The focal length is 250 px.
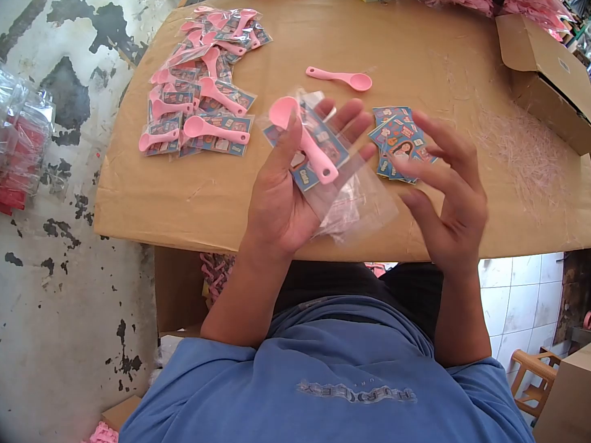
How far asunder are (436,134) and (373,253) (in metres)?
0.194

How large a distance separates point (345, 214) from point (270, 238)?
11.7 cm

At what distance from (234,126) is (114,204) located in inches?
11.42

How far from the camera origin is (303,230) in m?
0.254

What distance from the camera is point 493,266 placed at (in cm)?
105.8

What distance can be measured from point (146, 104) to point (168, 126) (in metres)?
0.133

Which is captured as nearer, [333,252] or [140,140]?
[333,252]

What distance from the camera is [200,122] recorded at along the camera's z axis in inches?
14.00

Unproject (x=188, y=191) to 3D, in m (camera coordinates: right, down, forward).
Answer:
(-0.172, -0.047, 0.373)

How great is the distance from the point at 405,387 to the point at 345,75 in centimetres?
44.9

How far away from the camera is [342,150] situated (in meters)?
0.233

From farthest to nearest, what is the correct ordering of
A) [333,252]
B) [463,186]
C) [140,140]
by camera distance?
[140,140], [333,252], [463,186]

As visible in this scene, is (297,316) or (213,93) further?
(297,316)

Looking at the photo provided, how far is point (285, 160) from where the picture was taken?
22.2 cm

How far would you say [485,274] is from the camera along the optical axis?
1.050m

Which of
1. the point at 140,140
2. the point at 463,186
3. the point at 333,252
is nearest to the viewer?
the point at 463,186

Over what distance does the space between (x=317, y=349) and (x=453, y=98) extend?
1.489ft

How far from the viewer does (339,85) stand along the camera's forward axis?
0.365m

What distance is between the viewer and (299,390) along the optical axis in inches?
8.17

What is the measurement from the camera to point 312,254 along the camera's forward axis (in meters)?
0.340

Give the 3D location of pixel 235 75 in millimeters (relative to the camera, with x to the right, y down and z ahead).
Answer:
(-114, -270, 397)

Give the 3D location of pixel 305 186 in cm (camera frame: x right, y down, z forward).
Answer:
(1.0, -3.4, 24.5)
